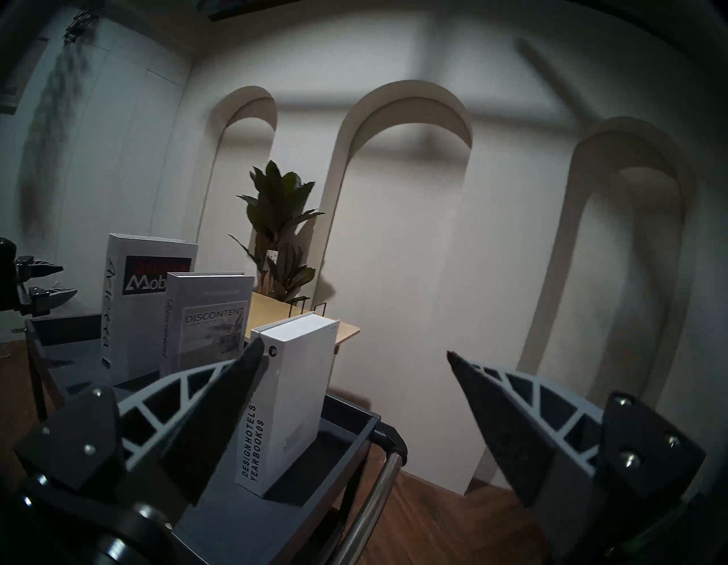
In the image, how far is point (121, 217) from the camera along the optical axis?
201.8 cm

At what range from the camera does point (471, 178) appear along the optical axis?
4.507ft

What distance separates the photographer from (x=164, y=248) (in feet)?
1.575

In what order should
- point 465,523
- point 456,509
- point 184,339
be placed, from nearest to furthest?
point 184,339 → point 465,523 → point 456,509

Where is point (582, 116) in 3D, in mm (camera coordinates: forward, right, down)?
(1158, 1122, -836)

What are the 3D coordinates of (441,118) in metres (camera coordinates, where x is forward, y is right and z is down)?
(1.596, 0.498, -0.998)

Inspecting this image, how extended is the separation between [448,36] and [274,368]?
1.978 meters

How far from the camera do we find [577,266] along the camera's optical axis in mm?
1349

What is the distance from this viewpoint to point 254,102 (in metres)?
2.115

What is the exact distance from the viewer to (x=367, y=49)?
5.163 feet

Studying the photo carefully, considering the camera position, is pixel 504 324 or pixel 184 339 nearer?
pixel 184 339

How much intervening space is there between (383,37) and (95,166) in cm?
224.5

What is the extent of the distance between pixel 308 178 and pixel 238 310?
4.601ft

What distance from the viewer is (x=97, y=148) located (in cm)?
164.9

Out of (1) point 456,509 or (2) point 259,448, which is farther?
(1) point 456,509

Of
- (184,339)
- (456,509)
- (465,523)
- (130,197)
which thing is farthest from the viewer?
(130,197)

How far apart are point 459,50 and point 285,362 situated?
1879mm

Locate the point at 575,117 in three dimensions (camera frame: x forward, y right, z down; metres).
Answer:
(1.172, 1.083, -0.826)

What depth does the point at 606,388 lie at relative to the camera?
1.275m

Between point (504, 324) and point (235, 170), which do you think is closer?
point (504, 324)

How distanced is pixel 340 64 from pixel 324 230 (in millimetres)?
1093

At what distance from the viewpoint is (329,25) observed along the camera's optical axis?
1671 millimetres

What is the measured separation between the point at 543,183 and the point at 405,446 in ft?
4.530
